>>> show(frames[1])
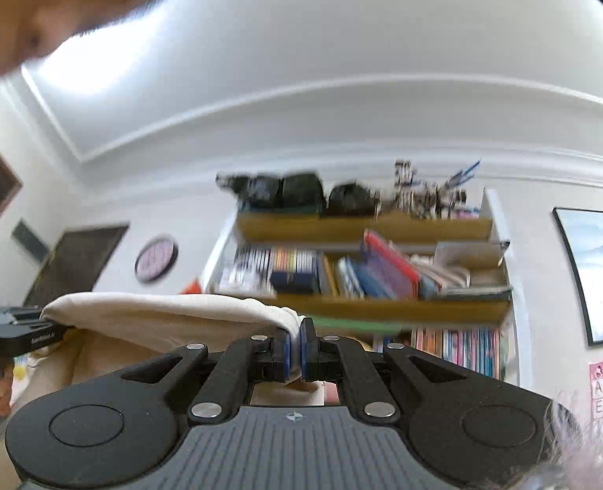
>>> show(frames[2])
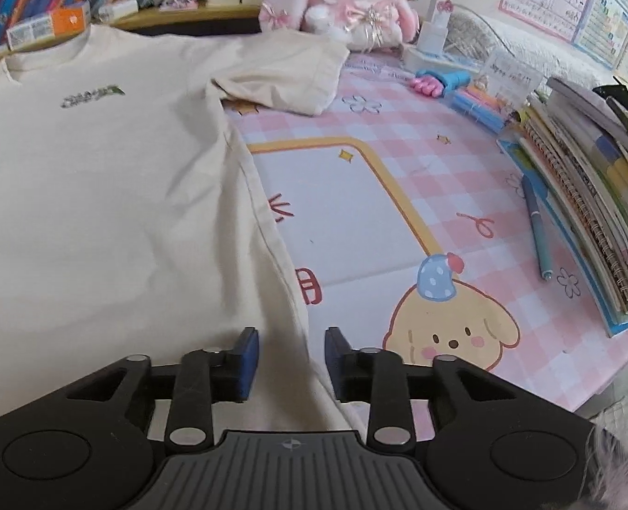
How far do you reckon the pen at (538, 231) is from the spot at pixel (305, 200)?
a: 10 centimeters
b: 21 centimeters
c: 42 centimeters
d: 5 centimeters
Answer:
b
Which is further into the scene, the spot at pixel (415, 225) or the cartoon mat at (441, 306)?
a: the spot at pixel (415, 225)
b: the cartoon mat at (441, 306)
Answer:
a
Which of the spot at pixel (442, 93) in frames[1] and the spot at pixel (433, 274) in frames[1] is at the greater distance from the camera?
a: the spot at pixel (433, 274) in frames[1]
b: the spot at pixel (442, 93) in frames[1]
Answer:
b
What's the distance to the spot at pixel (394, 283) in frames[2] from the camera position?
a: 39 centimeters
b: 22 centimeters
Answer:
b
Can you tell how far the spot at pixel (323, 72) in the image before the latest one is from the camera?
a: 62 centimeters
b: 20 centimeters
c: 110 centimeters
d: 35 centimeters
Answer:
c
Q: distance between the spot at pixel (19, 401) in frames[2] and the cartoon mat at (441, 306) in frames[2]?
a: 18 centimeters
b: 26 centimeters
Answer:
b
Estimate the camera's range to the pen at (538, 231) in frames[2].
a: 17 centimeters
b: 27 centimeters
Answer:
b
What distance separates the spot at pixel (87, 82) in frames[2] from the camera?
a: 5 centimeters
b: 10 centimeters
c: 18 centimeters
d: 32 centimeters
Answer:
d
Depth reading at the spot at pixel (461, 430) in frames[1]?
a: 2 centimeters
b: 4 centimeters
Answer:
b
